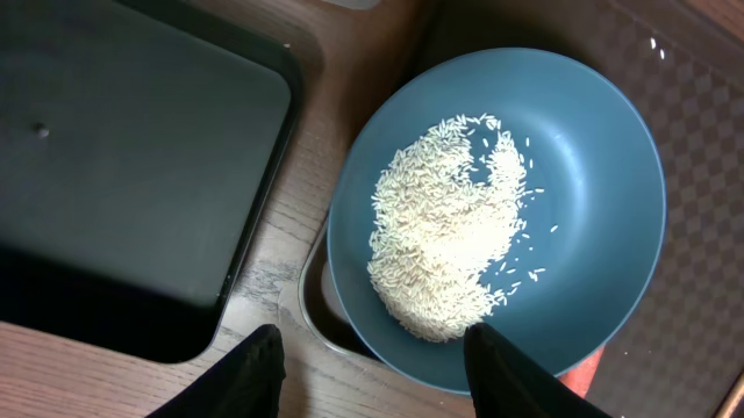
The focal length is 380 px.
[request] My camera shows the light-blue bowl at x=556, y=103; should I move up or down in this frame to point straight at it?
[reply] Up.
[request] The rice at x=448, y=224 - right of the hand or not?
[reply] Yes.
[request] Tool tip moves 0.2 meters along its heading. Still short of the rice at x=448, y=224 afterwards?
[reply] No.
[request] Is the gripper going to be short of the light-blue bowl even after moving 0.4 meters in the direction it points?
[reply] No.
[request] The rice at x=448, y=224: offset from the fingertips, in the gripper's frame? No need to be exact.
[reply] Right 0.05 meters, down 0.05 meters, forward 0.15 meters.
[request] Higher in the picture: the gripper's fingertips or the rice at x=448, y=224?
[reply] The rice at x=448, y=224.
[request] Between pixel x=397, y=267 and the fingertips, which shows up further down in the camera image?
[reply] The fingertips.
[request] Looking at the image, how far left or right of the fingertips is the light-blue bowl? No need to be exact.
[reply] Right 0.11 meters.
